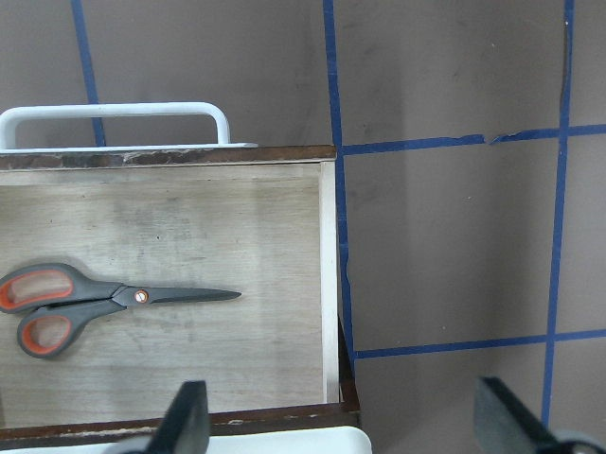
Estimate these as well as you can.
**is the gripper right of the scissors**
Yes.

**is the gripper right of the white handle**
Yes.

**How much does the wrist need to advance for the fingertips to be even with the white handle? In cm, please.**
16.6 centimetres or so.

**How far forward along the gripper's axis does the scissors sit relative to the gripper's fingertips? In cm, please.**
About 19.6 centimetres, forward only.

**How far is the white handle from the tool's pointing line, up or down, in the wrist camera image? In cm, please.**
I'd say 12.4 centimetres up.

